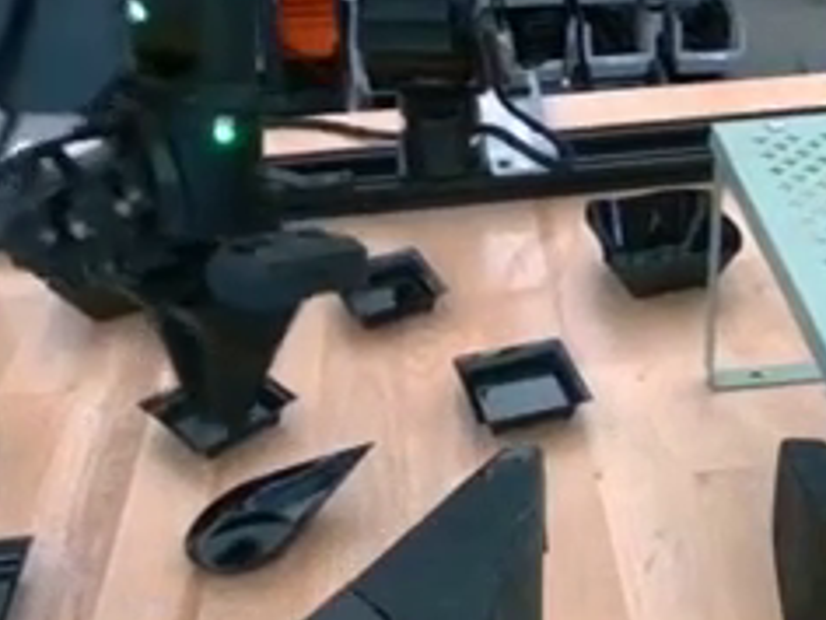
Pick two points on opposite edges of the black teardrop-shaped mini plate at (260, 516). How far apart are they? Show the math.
True size ≈ 8.5 cm
Edge pixels: (200, 565), (345, 449)
Apparent size = √((345 − 200)² + (565 − 449)²) = 186 px
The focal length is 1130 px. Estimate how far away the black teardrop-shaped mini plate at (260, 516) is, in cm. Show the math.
Depth = focal length × true size ÷ apparent size = 1130 × 8.5 ÷ 186 = 51.6 cm
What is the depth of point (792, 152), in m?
0.513
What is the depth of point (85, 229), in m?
0.435
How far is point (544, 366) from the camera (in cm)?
61.6
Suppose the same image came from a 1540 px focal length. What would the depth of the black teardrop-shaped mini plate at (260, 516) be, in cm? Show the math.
Depth = focal length × true size ÷ apparent size = 1540 × 8.5 ÷ 186 = 70.4 cm
